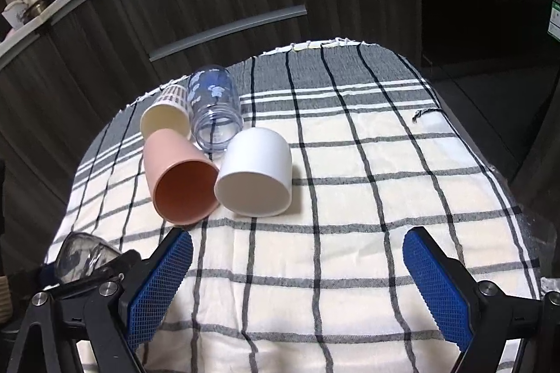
### To slide the pink cup located at (179, 179) away from the centre of the photo, which side of it should I push, left or right? Return JSON.
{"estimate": "right"}

### If a plate must go to the left of both the cream paper cup located at (165, 114) and the white cup located at (255, 175) in the image, which one must it go beside, the white cup located at (255, 175) or the cream paper cup located at (165, 114)? Return JSON.
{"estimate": "the cream paper cup"}

